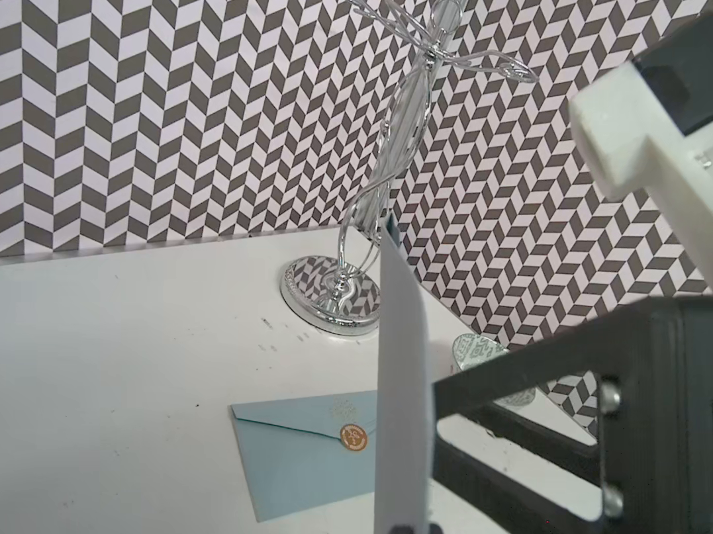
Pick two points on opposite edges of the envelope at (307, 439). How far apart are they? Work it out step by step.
True span ≈ 10.5 cm
Opposite edges: (303, 397), (315, 506)
Span in the image = √((315 − 303)² + (506 − 397)²) = 110 px
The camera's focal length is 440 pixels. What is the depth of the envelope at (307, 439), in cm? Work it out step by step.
Distance = focal length × true span / span in the image = 440 × 10.5 / 110 = 42.0 cm
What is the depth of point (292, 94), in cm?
60.2
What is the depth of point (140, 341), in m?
0.441
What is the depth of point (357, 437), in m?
0.457
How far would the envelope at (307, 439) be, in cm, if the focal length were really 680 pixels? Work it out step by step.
Distance = focal length × true span / span in the image = 680 × 10.5 / 110 = 64.9 cm
